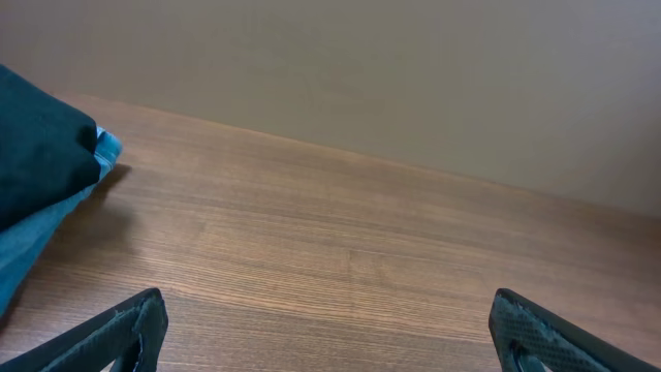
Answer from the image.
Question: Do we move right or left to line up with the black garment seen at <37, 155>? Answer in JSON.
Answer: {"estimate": "left"}

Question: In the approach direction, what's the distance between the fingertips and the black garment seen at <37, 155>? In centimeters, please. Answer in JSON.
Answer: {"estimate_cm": 14.8}

